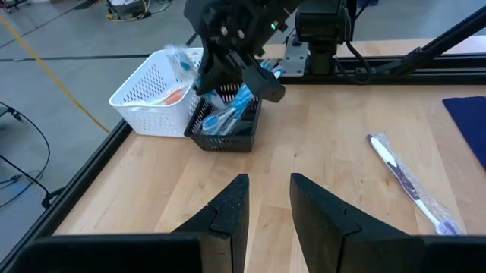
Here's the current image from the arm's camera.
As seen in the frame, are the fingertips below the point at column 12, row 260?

no

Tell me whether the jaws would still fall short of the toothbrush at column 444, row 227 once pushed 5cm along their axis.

yes

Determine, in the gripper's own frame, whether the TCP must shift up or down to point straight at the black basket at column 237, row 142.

down

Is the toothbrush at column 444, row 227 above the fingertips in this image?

no

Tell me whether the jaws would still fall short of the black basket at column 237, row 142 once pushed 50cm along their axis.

no

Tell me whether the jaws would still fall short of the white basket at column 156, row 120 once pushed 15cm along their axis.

yes

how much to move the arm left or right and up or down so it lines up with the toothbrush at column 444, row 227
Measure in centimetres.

right 21cm and down 13cm

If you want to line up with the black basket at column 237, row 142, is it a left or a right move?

left

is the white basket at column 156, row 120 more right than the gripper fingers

no

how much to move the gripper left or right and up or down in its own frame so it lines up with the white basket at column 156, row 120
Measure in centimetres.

left 17cm and down 6cm

